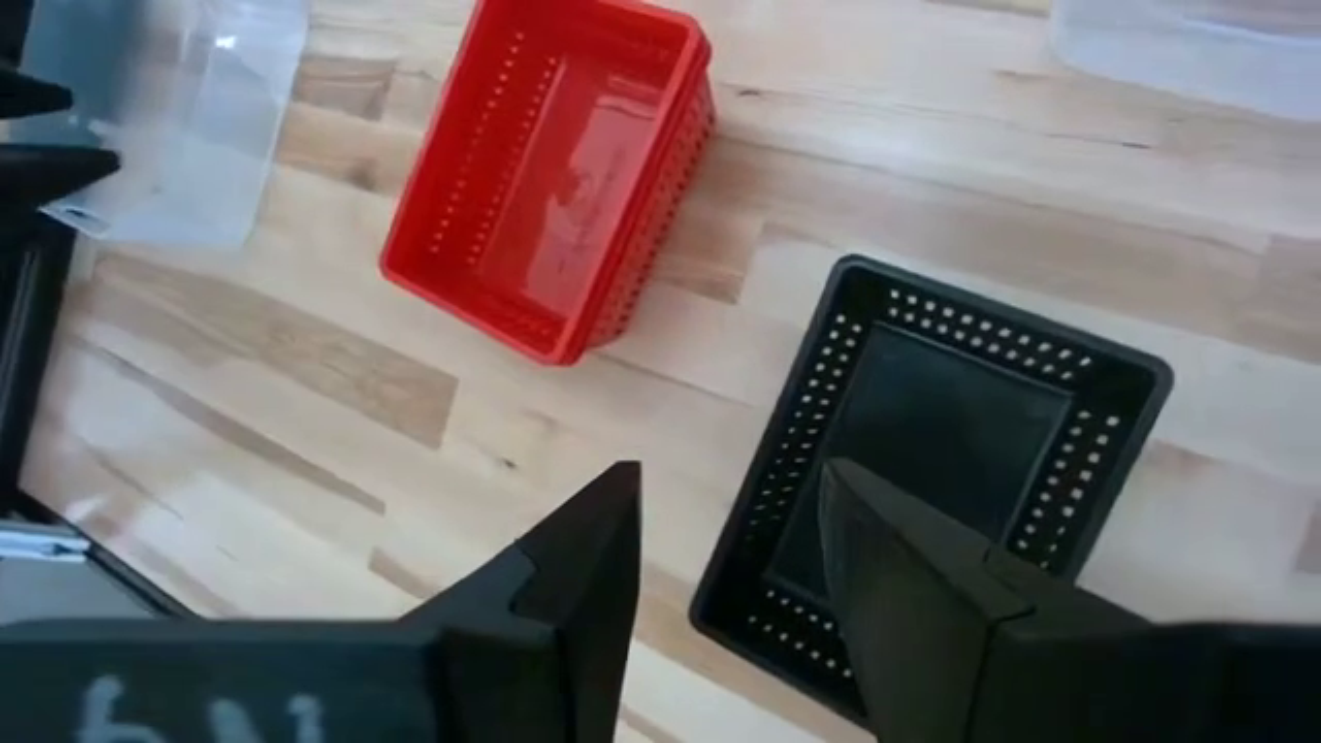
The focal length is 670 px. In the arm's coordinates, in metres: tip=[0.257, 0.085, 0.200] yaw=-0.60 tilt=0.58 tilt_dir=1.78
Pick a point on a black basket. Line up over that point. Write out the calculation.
Black basket: at (927, 465)
Going straight down, the gripper lands at: (882, 427)
Error right in the picture ≈ 0.019 m
Error up in the picture ≈ -0.017 m
Picture right, in the arm's axes = (cos(yaw), sin(yaw)) = (cos(-0.60), sin(-0.60)) = (0.825, -0.565)
Picture up, in the arm's axes = (-sin(yaw), cos(yaw)) = (0.565, 0.825)
Move = error right · picture right + error up · picture up = 0.019 · (0.825, -0.565) + (-0.017) · (0.565, 0.825) = (0.006, -0.025) m
Goal = tip + move = (0.257, 0.085) + (0.006, -0.025) = (0.263, 0.060) m
Distance to move = √(0.006² + (-0.025)²) = 0.026 m
Lined up already (within 0.02 m)? 0.026 ≥ 0.02, so no
